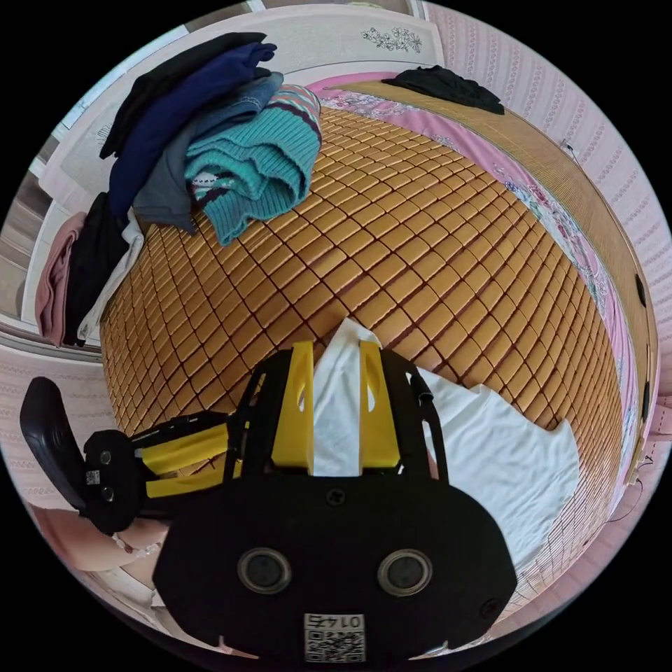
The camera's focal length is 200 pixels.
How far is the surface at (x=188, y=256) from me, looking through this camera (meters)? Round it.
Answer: The camera sees the surface at (x=188, y=256) at a depth of 0.23 metres.
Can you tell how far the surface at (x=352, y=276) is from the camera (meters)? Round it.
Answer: From the viewpoint of this photo, the surface at (x=352, y=276) is 0.19 metres away.
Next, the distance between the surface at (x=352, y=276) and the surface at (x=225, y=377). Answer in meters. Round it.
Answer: The vector from the surface at (x=352, y=276) to the surface at (x=225, y=377) has a length of 0.17 metres.
